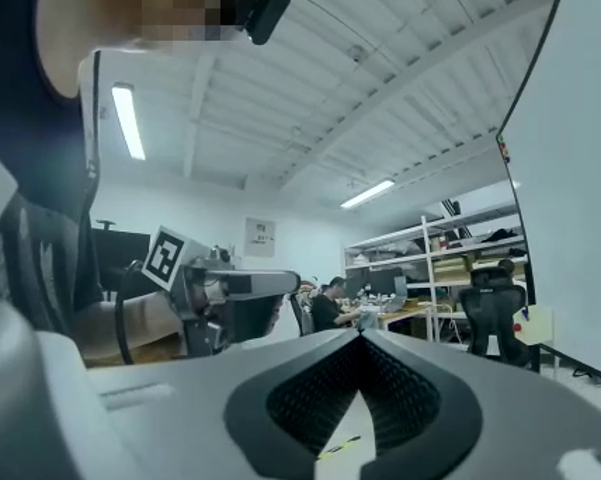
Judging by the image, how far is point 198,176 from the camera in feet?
10.49

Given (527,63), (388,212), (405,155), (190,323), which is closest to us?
(190,323)

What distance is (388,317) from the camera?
1.92 m

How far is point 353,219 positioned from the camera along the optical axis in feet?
13.99

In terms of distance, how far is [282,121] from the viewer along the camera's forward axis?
2196mm

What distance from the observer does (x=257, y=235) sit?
325.7cm

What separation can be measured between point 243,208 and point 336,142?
1.75 meters

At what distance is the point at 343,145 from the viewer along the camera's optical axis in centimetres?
252.5

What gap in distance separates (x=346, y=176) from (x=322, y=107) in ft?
4.49

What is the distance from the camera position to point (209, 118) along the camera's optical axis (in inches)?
85.70

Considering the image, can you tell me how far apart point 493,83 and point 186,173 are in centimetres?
387.9

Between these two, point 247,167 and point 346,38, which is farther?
point 247,167

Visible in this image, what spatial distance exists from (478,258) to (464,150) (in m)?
1.47

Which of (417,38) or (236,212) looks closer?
(417,38)

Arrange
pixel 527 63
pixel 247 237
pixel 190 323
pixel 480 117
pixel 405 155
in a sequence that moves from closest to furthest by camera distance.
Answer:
1. pixel 190 323
2. pixel 527 63
3. pixel 480 117
4. pixel 405 155
5. pixel 247 237

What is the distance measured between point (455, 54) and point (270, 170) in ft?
9.20

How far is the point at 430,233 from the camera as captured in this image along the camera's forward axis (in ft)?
8.95

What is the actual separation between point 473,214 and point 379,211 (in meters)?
2.09

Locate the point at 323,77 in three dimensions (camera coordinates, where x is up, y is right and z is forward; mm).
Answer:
(1414, 128, 1577)

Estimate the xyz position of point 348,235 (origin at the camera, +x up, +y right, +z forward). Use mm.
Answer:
(93, 944, 4110)

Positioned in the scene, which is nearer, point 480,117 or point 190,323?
point 190,323

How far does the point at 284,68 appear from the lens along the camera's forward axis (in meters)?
1.52

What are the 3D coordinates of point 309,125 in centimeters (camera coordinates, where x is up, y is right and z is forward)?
(128.2, 5.4, 222.6)
